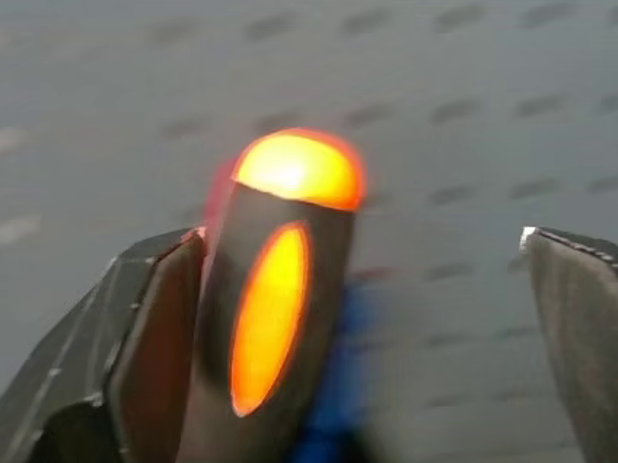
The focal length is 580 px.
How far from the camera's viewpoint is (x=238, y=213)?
101 millimetres

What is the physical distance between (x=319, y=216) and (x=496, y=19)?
0.329ft

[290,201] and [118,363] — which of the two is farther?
[290,201]

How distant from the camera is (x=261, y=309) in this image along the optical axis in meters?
0.097

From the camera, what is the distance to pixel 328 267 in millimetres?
102

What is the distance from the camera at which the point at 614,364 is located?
76 millimetres

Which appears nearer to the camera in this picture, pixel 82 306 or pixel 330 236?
pixel 82 306

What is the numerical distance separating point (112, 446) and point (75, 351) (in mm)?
12

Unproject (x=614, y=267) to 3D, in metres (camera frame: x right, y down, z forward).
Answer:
(0.042, 0.005, 0.079)

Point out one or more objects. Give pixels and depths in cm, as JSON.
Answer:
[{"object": "screwdriver", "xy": [270, 300], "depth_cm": 9.7}]

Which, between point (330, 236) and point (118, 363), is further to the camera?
point (330, 236)

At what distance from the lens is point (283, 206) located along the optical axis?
99 millimetres

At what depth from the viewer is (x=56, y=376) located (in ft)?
0.216

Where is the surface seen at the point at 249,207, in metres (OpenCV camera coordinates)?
(-0.010, -0.004, 0.100)

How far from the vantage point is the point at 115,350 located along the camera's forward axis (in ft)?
0.223

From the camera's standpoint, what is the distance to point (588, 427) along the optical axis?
84 millimetres

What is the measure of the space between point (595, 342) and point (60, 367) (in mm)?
71

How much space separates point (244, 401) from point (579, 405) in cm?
5.3
